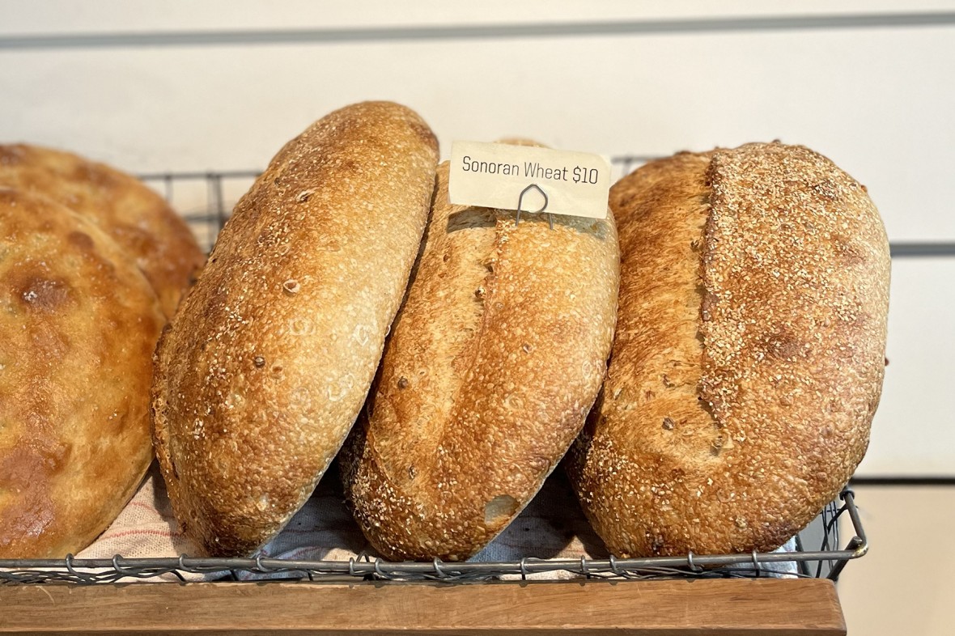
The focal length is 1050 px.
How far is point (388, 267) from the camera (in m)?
0.546
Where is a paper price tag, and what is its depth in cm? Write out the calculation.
Pixel: (528, 170)
Edge pixels: (452, 170), (609, 187)
Span in the image = √((609 - 452)² + (187 - 170)²) = 158 px
True span ≈ 8.6 cm
Depth = focal length · true span / span in the image = 1050 · 8.6 / 158 = 57.2 cm
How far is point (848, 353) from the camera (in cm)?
52.2
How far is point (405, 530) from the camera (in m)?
0.543
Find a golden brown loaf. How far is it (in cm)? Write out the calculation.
Pixel: (290, 324)
Edge pixels: (195, 538), (386, 102)
Span in the image = √((386 - 195)² + (538 - 102)²) = 476 px
True span ≈ 24.5 cm
Depth = focal length · true span / span in the image = 1050 · 24.5 / 476 = 54.0 cm
